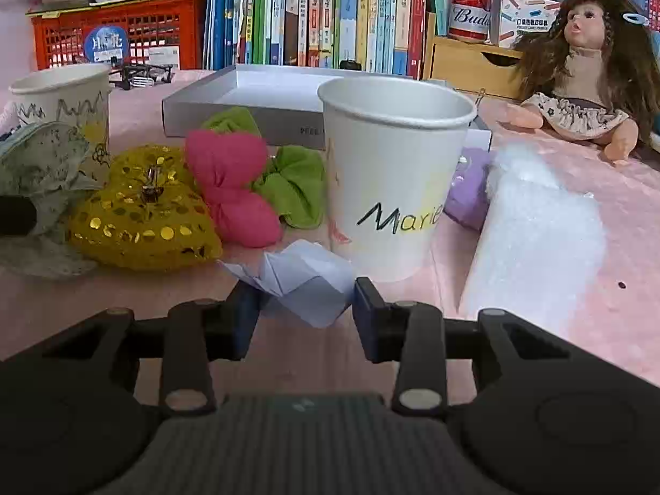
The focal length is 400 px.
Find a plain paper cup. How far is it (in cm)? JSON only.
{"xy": [394, 135], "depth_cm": 15.8}
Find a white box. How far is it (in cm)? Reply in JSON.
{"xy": [517, 13], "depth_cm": 54.5}
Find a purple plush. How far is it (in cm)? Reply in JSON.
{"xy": [466, 203], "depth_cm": 24.6}
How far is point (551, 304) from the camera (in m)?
0.149
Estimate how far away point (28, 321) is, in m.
0.155
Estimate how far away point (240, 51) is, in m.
0.651
